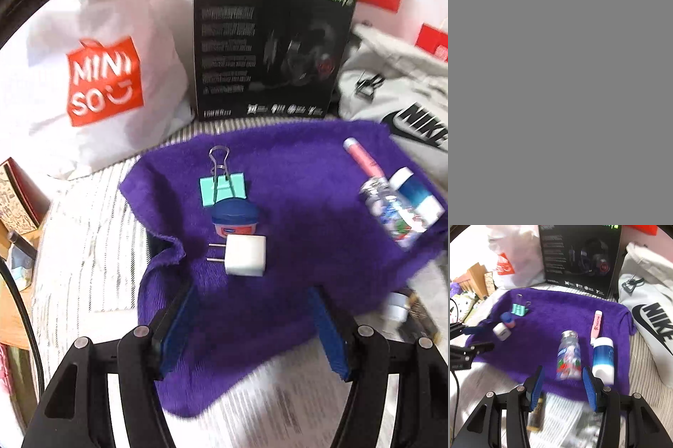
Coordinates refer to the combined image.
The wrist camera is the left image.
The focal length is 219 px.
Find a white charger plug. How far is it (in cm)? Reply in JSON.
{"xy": [246, 254], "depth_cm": 15.6}
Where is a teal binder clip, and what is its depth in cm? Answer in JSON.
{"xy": [222, 189], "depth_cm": 20.2}
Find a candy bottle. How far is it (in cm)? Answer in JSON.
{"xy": [392, 212], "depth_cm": 18.7}
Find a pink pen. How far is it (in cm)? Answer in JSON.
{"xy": [363, 159], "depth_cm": 25.3}
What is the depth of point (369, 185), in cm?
20.3
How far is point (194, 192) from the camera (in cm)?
21.4
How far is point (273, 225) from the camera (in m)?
0.200
